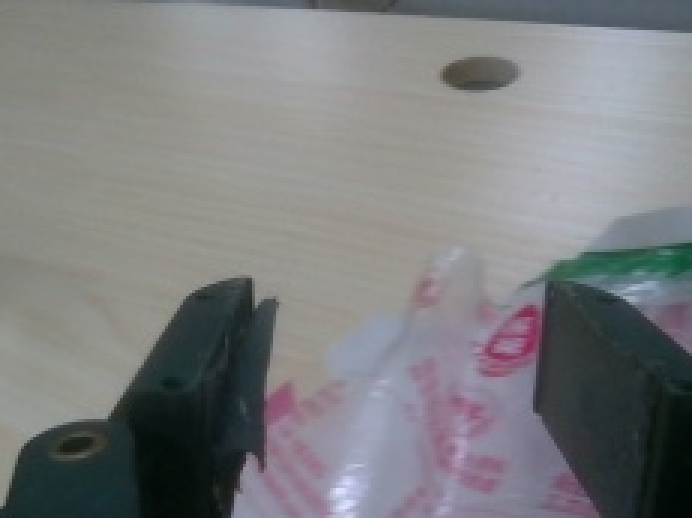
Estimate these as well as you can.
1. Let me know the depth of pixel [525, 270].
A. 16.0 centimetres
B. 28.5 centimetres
B
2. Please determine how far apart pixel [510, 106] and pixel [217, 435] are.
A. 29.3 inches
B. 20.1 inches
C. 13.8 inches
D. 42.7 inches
C
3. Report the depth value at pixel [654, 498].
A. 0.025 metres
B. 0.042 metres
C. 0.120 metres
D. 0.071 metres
D
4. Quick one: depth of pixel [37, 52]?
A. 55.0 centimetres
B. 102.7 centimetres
A
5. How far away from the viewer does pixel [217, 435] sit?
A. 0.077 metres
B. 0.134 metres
A
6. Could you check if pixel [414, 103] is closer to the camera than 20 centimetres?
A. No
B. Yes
A
